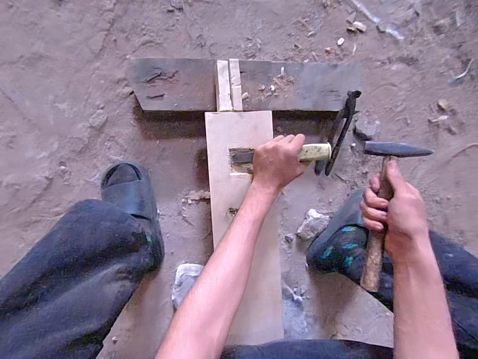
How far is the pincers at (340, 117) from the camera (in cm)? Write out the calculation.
Edge pixels: (357, 90), (318, 175)
Real size ≈ 23.6 cm
Size in pixels = √((357 − 318)² + (175 − 90)²) = 94 px
Focal length ≈ 230 px
Distance from the camera = focal length × real size / size in pixels = 230 × 23.6 / 94 = 57.7 cm
